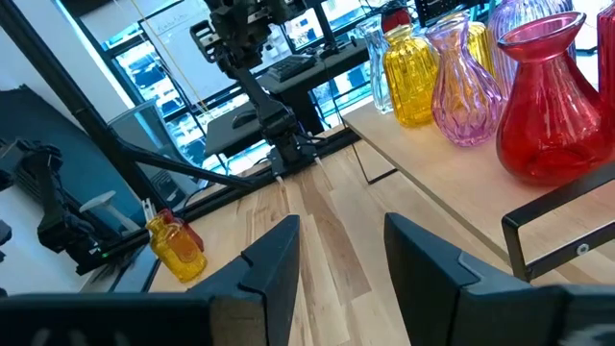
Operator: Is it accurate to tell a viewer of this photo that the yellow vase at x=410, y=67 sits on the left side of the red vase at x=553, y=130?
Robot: yes
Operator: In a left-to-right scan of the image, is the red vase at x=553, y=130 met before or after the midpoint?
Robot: after
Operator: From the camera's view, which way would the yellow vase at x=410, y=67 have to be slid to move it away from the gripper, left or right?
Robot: right
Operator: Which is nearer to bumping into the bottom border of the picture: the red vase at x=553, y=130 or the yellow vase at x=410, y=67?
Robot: the red vase
